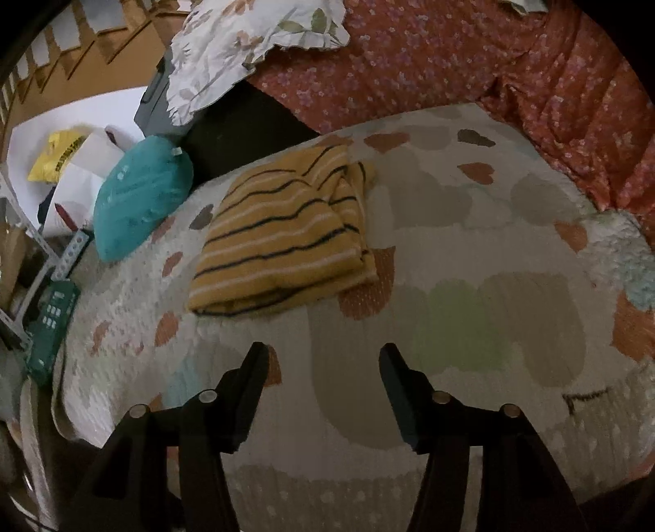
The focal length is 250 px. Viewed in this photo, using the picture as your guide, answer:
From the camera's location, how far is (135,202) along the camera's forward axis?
47.6cm

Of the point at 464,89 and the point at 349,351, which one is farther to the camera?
the point at 464,89

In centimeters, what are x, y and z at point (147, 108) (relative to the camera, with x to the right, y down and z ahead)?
(-53.7, -52.6, 48.3)

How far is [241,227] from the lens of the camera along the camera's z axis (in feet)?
0.863

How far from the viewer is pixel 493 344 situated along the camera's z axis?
168 mm

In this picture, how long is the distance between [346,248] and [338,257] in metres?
0.010

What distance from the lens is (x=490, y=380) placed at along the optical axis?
0.498ft

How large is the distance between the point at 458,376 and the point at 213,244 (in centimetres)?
27.8

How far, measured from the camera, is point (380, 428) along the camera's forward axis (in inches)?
6.34

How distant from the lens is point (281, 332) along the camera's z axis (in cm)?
24.2

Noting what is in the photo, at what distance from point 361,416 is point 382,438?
0.080 ft

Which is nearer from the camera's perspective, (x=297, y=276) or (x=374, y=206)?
(x=297, y=276)

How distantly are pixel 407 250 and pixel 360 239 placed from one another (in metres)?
0.059

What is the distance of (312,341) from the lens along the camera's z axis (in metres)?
0.225

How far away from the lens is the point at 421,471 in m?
0.131

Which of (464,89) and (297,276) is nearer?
(297,276)

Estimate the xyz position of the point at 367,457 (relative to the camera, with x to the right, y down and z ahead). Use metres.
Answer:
(0.032, 0.129, 0.150)

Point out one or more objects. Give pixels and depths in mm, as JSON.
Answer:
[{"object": "quilt", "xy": [470, 254], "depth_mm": 226}, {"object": "folded striped garment", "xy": [283, 237], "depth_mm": 243}]
